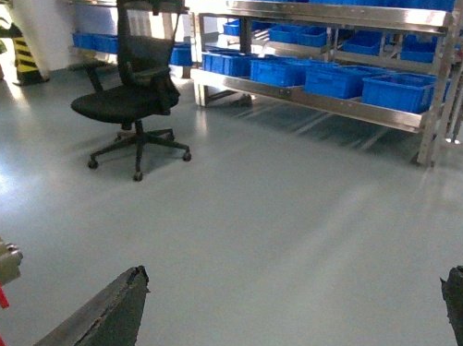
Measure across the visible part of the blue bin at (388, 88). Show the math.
Real span ≈ 41.2 cm
Endpoints: (364, 85), (432, 96)
Apparent span = √((432 - 364)² + (96 - 85)²) = 69 px
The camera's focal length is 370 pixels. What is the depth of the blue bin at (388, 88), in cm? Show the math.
Distance = focal length × real span / apparent span = 370 × 41.2 / 69 = 220.9 cm
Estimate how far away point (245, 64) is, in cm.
283.4
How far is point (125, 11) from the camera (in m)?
2.289
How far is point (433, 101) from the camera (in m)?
2.158
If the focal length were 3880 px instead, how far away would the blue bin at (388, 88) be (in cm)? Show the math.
Distance = focal length × real span / apparent span = 3880 × 41.2 / 69 = 2316.8 cm
